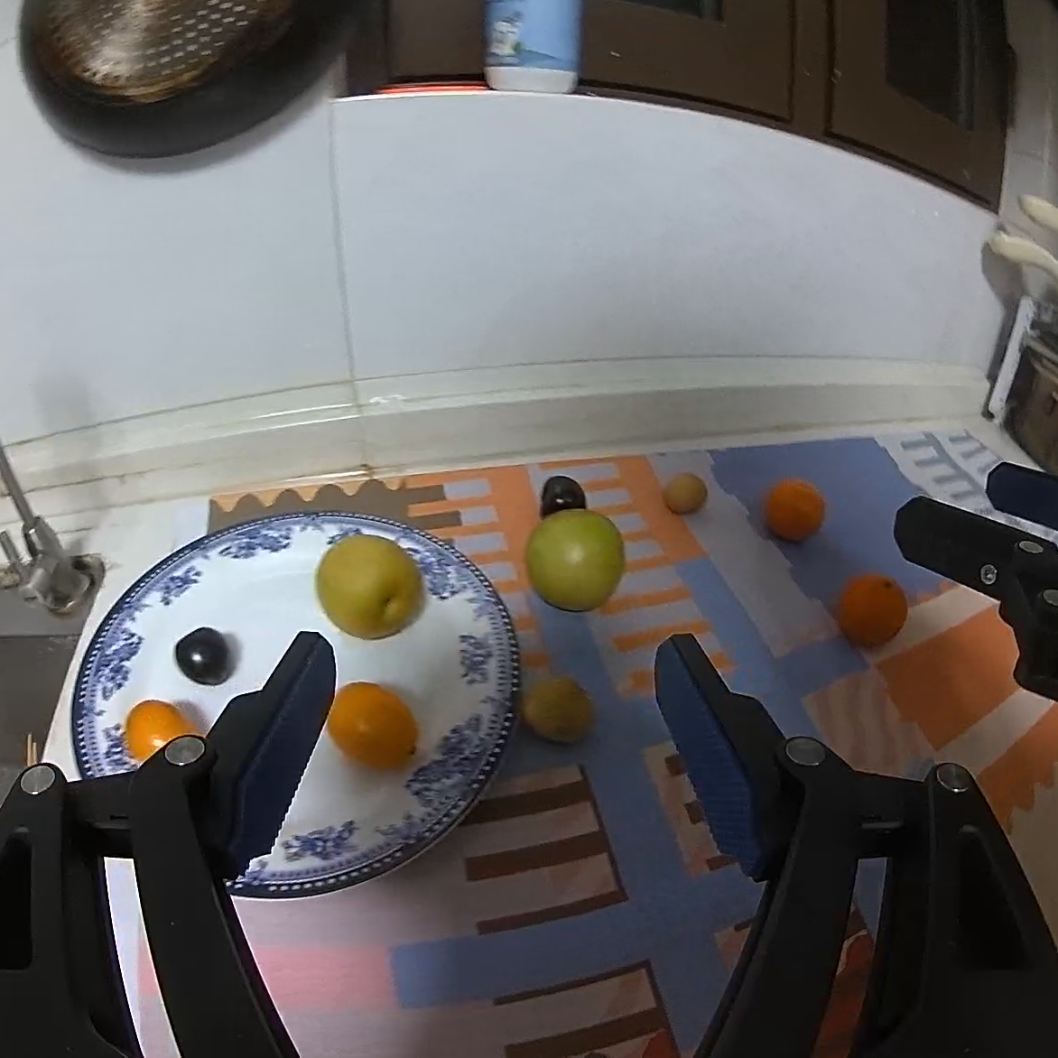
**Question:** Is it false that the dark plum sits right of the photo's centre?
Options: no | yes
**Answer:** yes

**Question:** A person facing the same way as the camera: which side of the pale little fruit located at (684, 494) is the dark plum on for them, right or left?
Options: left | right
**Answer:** left

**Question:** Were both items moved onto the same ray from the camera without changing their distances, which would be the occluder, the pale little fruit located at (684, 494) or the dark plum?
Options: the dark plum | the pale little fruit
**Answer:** the dark plum

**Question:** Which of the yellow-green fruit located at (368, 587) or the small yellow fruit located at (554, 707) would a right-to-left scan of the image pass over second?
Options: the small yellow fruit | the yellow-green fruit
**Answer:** the yellow-green fruit

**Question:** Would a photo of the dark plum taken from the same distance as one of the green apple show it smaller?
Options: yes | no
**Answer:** yes

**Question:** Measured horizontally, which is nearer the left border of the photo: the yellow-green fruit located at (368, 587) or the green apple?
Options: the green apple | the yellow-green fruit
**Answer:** the yellow-green fruit

